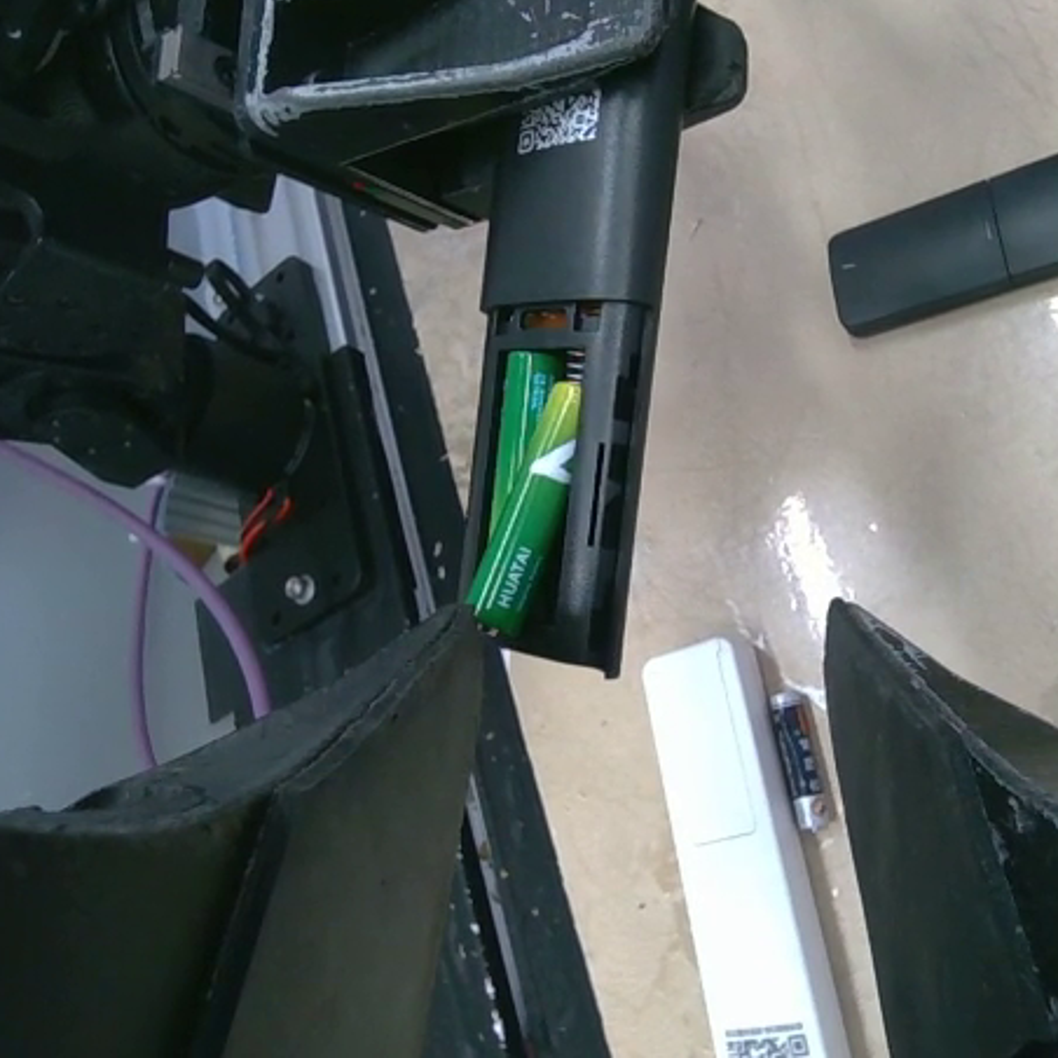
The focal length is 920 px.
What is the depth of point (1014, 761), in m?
0.08
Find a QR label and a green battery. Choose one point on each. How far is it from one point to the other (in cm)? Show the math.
QR label: at (565, 120), depth ≈ 15.5 cm
Green battery: at (530, 525), depth ≈ 15.2 cm
Gap in the image plane ≈ 6.8 cm
Depth gap = 15.5 − 15.2 = 0.3 cm
Total distance = √(gap in the image plane² + depth gap²) = √(6.8² + 0.3²) = 6.8 cm
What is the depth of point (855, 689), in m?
0.12
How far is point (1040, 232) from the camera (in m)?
0.28
